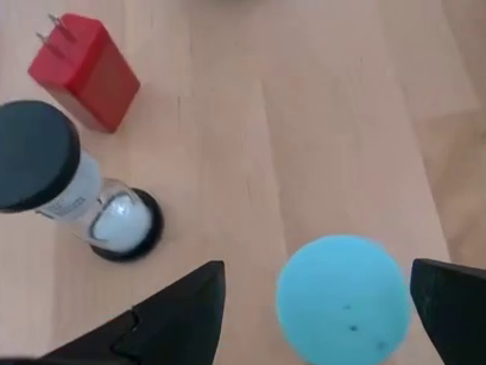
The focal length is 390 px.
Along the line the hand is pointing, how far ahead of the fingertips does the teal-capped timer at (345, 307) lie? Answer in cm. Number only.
1.1

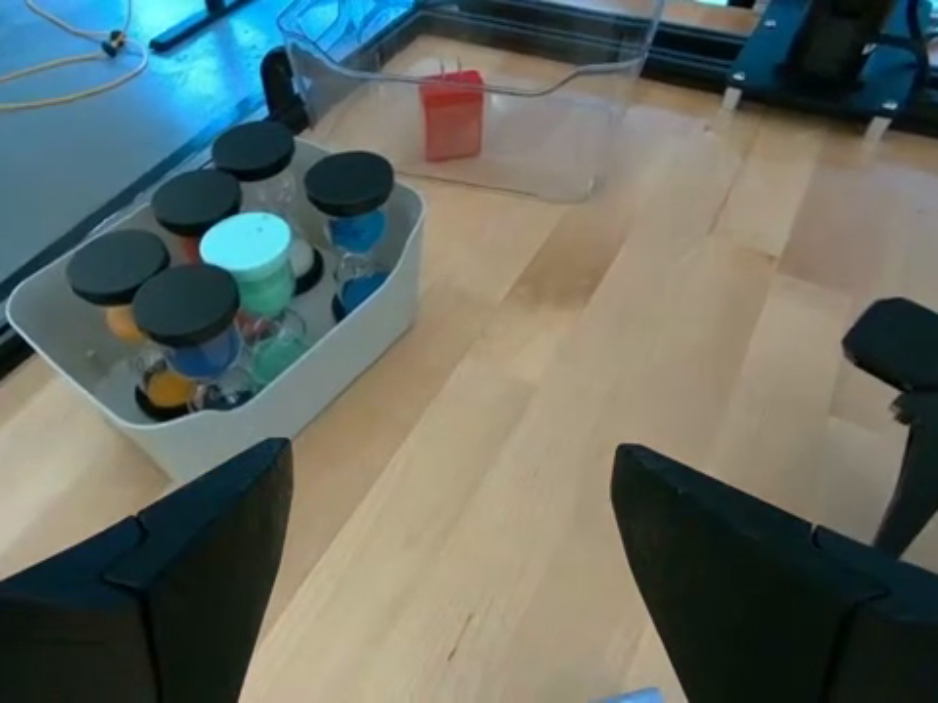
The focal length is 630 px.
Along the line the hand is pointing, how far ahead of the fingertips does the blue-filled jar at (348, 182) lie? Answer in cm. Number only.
24.0

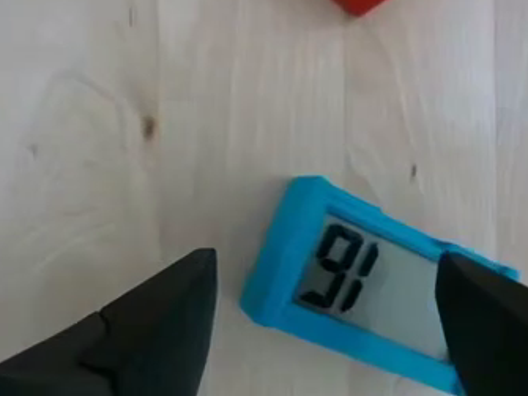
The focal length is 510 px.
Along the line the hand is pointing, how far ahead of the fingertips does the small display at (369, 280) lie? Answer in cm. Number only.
1.3

